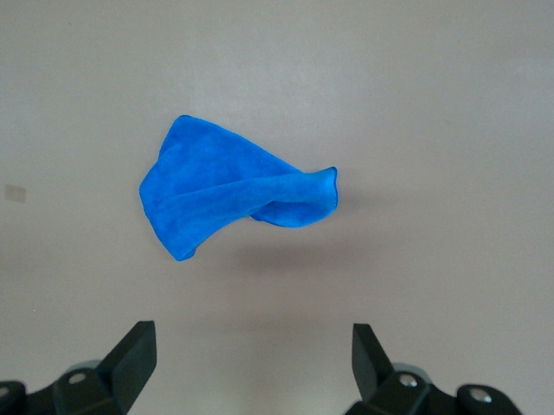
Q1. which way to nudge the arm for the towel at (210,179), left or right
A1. The towel at (210,179)? left.

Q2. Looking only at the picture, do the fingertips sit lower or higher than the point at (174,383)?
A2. The fingertips are higher in the picture.

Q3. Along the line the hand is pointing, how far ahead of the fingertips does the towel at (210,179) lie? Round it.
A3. Approx. 14 inches.

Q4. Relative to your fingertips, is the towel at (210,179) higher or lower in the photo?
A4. In the photo, the towel at (210,179) appears higher than the fingertips.

